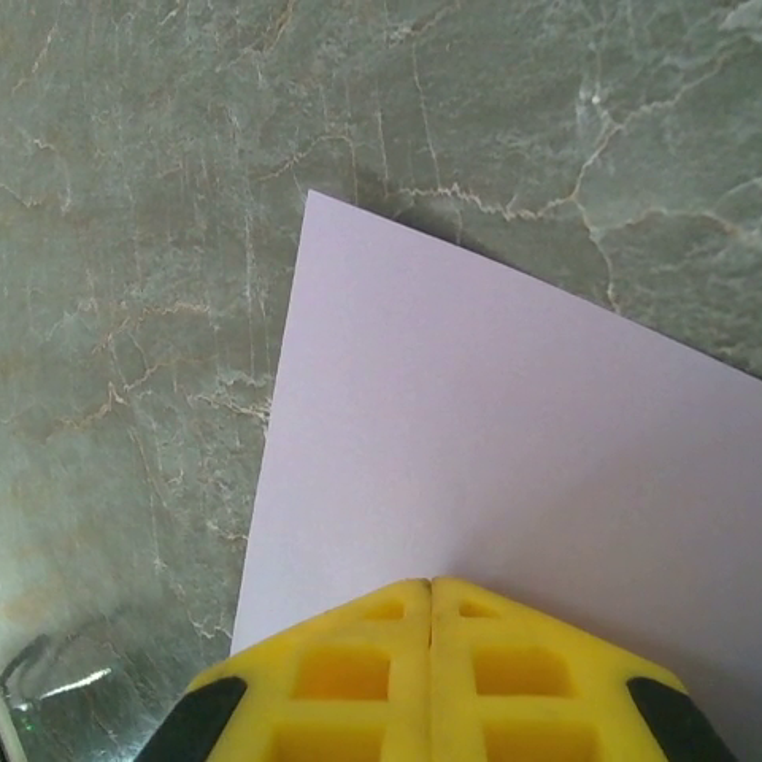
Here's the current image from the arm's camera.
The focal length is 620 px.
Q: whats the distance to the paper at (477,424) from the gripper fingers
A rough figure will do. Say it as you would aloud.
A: three centimetres
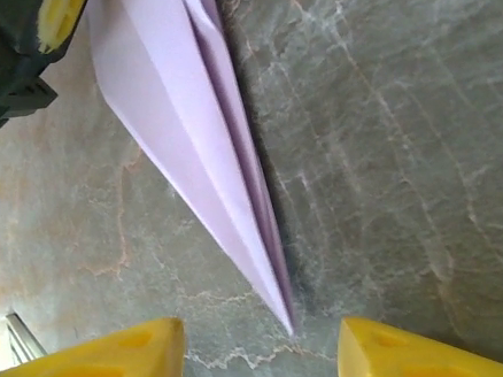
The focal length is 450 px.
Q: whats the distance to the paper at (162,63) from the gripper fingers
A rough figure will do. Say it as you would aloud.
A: nine centimetres
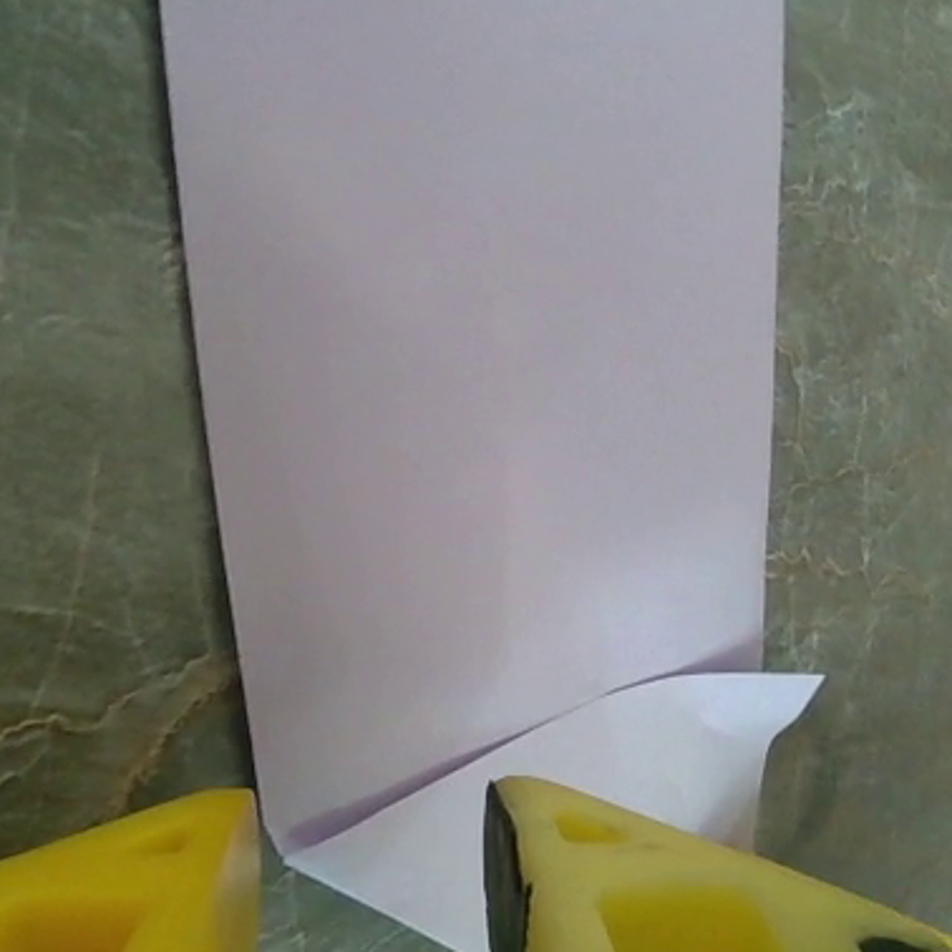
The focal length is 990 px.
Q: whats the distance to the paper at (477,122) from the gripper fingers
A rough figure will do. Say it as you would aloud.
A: eight centimetres
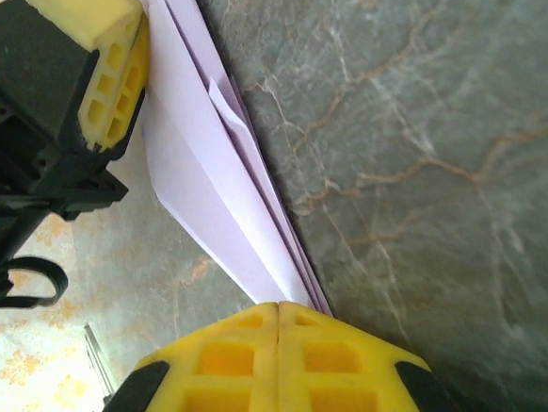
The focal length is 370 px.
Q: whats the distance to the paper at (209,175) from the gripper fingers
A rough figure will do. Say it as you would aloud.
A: six centimetres
